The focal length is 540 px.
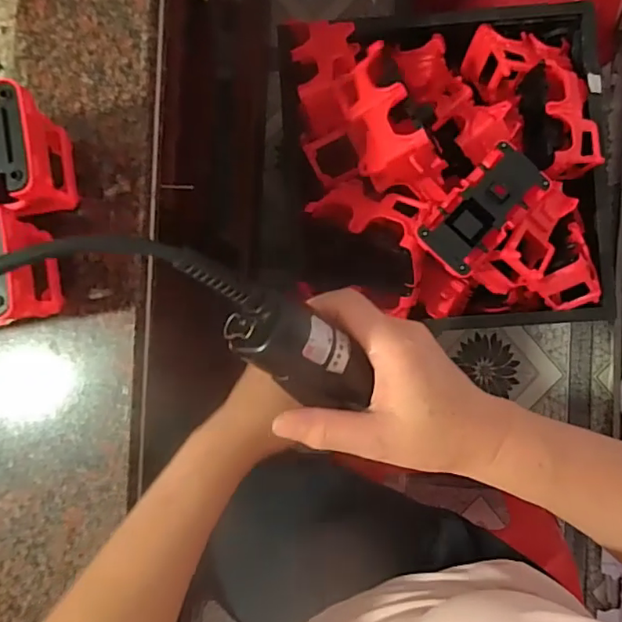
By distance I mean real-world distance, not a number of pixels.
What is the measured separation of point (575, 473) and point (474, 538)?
0.694 ft

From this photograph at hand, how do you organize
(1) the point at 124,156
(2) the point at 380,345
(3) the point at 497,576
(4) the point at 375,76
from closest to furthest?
(2) the point at 380,345 → (3) the point at 497,576 → (1) the point at 124,156 → (4) the point at 375,76

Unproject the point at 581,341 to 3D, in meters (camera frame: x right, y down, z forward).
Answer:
(0.542, 0.059, 1.010)

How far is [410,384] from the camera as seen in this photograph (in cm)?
27.3

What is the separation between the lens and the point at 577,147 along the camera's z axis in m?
0.658

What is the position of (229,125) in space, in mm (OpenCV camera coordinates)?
(-140, -343, 1031)

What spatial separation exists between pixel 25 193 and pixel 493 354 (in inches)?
34.40

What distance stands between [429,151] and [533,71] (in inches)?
9.63

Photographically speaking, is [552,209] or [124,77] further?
[552,209]

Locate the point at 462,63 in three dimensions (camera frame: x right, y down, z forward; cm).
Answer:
(23.3, -37.4, 78.7)

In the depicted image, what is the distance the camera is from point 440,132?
2.322ft

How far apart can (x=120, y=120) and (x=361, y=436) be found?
0.353 meters

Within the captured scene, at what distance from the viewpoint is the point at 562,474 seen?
0.950 feet

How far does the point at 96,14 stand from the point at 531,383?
91.9cm

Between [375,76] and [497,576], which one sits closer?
[497,576]

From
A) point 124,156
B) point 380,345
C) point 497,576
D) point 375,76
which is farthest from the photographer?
point 375,76

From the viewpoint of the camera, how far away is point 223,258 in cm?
104.9

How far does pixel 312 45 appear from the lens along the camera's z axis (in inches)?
28.17

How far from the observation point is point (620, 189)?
955mm

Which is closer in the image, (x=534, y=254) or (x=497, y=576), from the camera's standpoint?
(x=497, y=576)

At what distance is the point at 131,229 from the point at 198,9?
23.62 inches

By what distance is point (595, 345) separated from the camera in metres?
1.000

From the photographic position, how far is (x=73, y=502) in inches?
18.82
